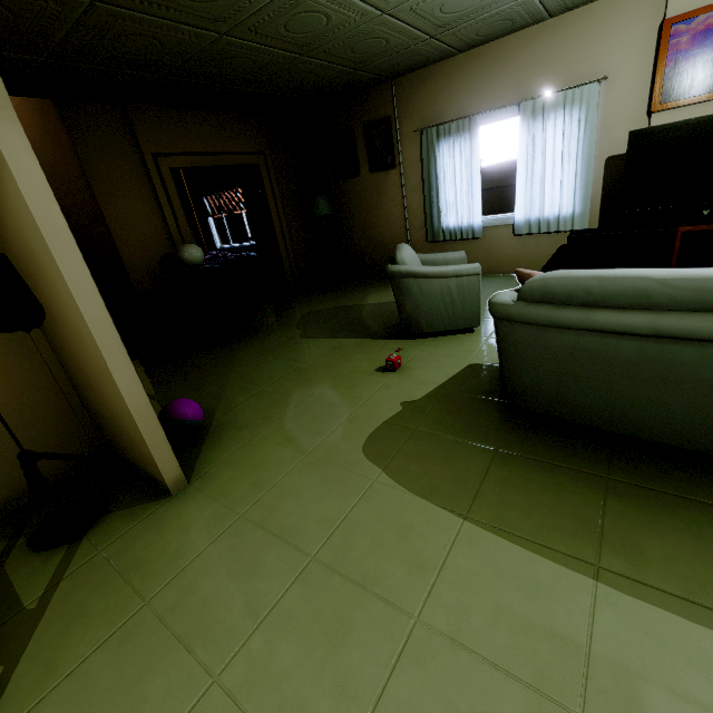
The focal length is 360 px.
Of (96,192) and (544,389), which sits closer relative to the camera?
(544,389)

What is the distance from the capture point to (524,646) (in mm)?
1145

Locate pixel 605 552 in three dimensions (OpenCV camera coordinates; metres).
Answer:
(0.96, 0.75, 1.37)

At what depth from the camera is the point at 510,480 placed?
1.76 metres

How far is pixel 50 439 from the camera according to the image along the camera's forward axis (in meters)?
2.29

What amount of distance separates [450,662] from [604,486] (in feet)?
3.46

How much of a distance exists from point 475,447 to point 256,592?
1.30 metres

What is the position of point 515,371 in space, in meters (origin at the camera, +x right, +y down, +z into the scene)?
(0.92, 0.09, 2.07)

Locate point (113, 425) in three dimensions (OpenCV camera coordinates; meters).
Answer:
(-1.47, 0.41, 2.16)

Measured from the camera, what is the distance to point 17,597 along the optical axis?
1618 millimetres

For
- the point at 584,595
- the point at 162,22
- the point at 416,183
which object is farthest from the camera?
the point at 416,183

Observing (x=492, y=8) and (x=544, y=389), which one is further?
(x=492, y=8)

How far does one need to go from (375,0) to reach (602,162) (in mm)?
3058

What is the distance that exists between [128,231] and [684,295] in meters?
5.12

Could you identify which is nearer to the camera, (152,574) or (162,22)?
(152,574)

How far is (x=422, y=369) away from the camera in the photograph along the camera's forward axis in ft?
9.78

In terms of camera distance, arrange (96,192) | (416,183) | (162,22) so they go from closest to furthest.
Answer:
(162,22), (96,192), (416,183)

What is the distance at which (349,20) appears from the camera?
3150mm

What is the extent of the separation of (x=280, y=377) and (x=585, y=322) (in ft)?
8.04

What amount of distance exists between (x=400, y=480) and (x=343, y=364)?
159cm

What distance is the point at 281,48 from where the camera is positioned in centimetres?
345

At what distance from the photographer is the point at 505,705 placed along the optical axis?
40.4 inches

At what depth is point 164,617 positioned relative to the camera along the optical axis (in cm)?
142
